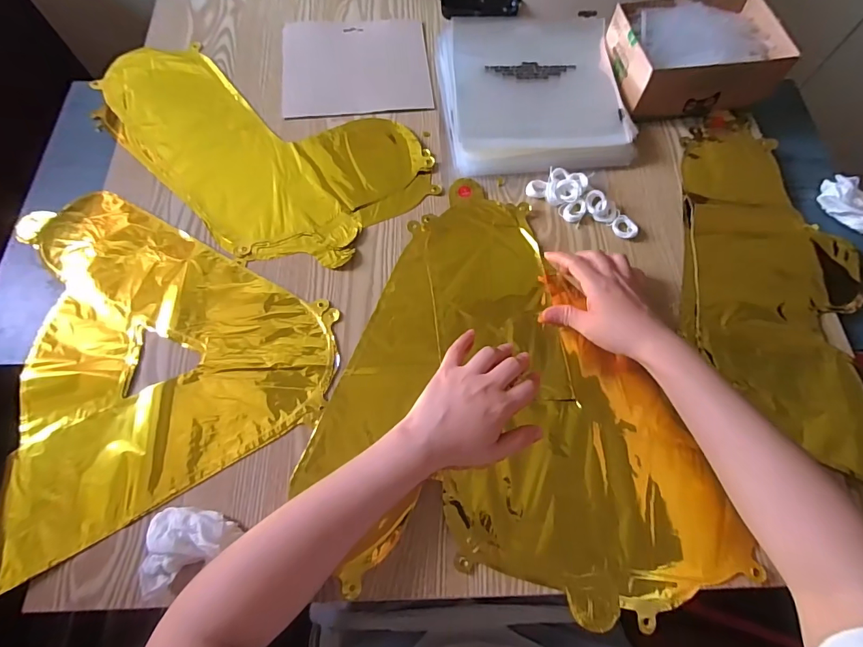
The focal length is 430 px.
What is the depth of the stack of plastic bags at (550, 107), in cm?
54.2
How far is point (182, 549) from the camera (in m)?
0.336
